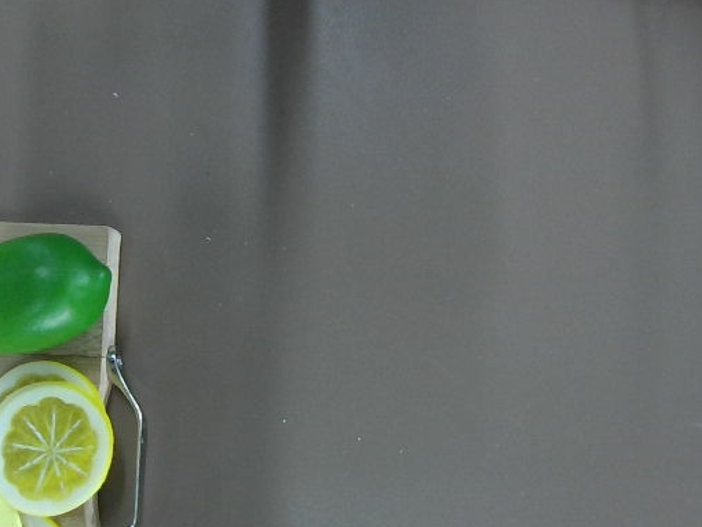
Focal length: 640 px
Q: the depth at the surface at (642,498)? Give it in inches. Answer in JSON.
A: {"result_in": 13.1}
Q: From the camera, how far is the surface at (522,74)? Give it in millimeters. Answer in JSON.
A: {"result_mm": 351}
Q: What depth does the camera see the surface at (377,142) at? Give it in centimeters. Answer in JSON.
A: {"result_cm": 34.3}
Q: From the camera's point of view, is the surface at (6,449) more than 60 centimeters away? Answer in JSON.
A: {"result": false}
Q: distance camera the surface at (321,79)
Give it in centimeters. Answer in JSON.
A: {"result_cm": 34.4}
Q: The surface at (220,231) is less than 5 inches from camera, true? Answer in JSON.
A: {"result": false}
